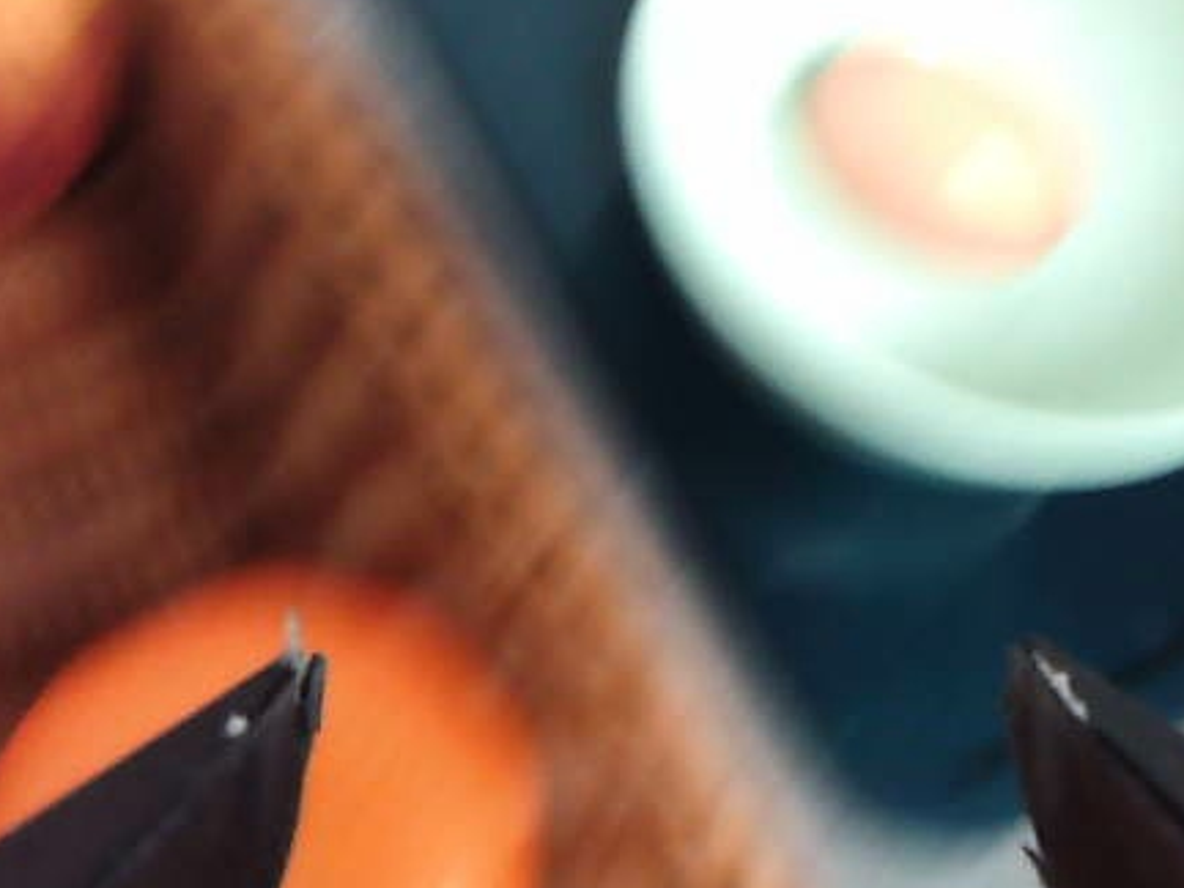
Q: What's the camera depth reading for the basket, in mm? Format: JSON
A: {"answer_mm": 229}
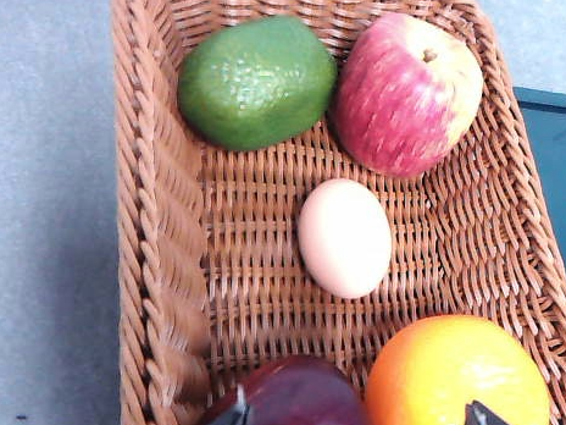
Q: What's the camera depth reading for the egg, in mm? Format: JSON
A: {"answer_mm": 254}
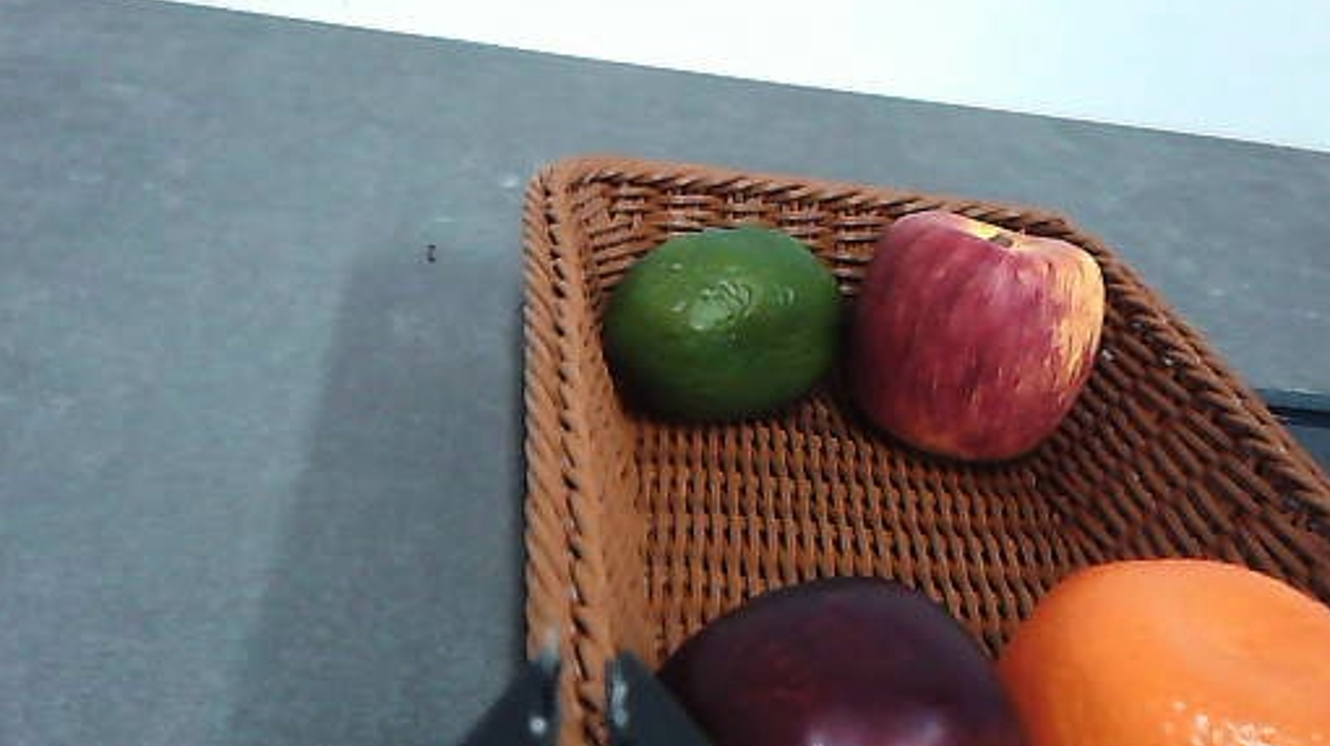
Q: What's the camera depth reading for the basket, in mm? Format: JSON
A: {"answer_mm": 324}
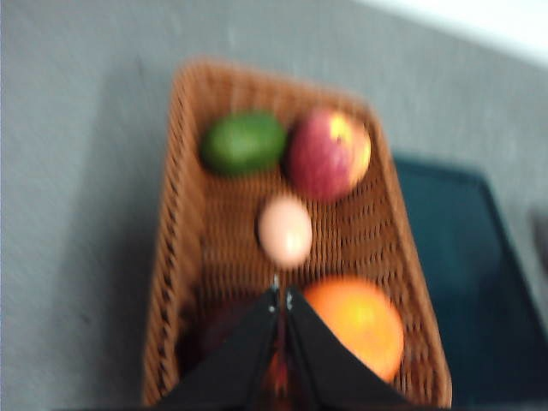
Q: What's the camera depth reading for the basket, in mm? Format: JSON
A: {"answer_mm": 301}
